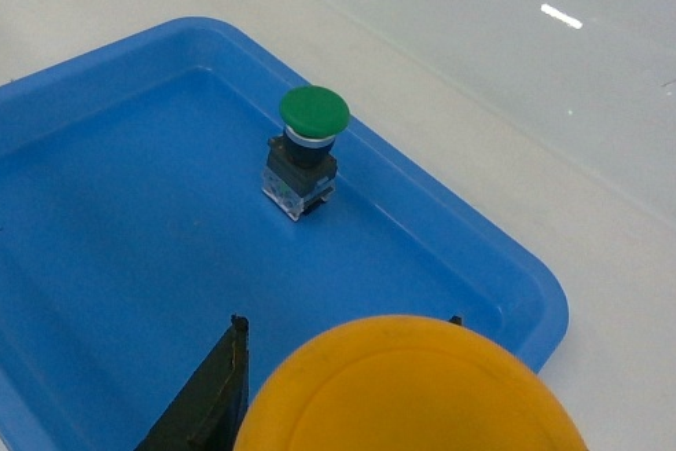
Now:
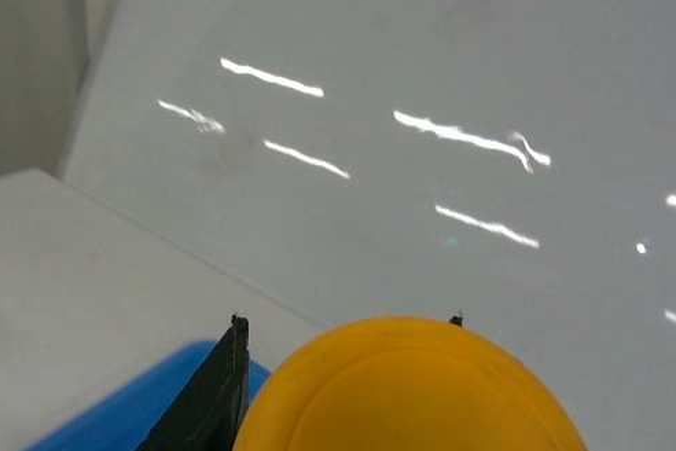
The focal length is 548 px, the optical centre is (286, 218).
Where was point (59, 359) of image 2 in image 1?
out of view
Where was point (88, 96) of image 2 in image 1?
out of view
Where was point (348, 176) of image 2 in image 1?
out of view
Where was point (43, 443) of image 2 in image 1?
out of view
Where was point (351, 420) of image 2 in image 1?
moved
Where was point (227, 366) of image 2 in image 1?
on the gripper
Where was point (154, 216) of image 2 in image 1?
out of view
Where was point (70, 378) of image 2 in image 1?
[2, 51]
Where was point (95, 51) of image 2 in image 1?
out of view
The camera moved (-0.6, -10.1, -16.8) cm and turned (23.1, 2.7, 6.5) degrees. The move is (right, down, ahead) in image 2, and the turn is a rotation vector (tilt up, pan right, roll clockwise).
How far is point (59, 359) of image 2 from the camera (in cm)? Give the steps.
Match in image 1: out of view, so can't triangulate
Depth by eye ≈ 59.6 cm
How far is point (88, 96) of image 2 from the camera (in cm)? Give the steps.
Match in image 1: out of view, so can't triangulate
Depth by eye ≈ 95.3 cm
